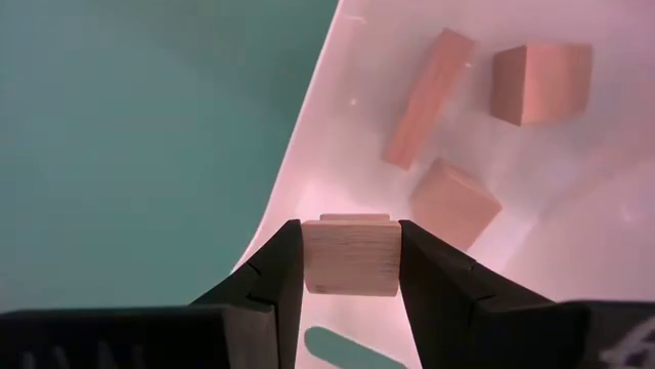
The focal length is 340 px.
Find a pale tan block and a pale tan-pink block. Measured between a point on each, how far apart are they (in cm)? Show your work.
Pale tan block: at (351, 246), depth ~ 9.5 cm
Pale tan-pink block: at (542, 71), depth ~ 13.3 cm
Gap in the image plane ~ 10.2 cm
Depth gap = 13.3 - 9.5 = 3.8 cm
Total distance = sqrt(gap in the image plane**2 + depth gap**2) = sqrt(10.2**2 + 3.8**2) = 10.9 cm
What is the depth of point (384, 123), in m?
0.183
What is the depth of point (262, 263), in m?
0.075
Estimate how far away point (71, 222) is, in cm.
25.7
